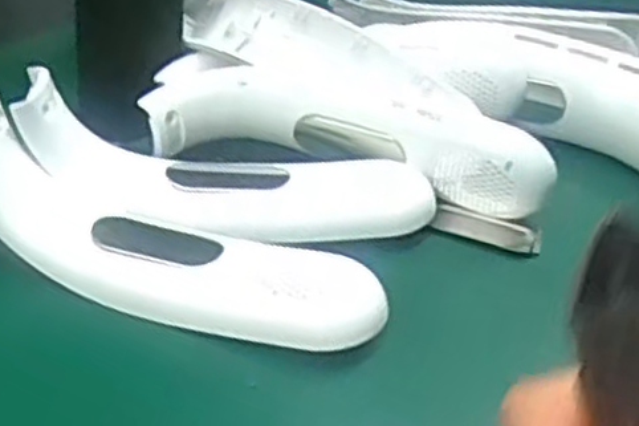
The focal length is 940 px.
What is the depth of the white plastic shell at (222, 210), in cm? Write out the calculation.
Edge pixels: (10, 105), (432, 218)
Real size ≈ 20.2 cm
Apparent size = √((432 − 10)² + (218 − 105)²) = 437 px
Depth = focal length × real size ÷ apparent size = 940 × 20.2 ÷ 437 = 43.5 cm
